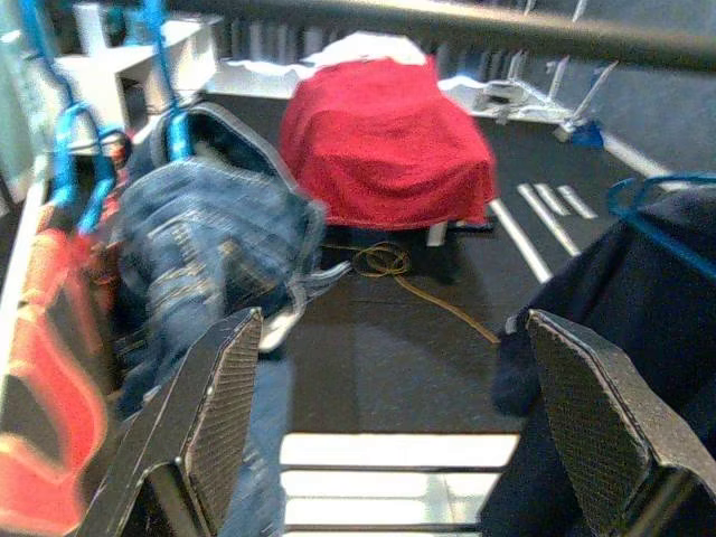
<question>Point (577,441) and point (356,454): which of them is farther from the lens?</question>
<answer>point (356,454)</answer>
<question>How far is point (20,256) from where the picture was taken? I need it in centimetres. Digits only.</question>
<answer>16.1</answer>
<question>I wonder if point (571,418) is further away from the camera than point (177,194). (Y/N)</question>
<answer>N</answer>
<question>Camera distance of point (125,495)? I need it in centimetres. Digits only.</question>
<answer>6.4</answer>
<question>Estimate the distance between the camera and point (181,386). I need it in centimetres. Digits only.</question>
<answer>8.0</answer>
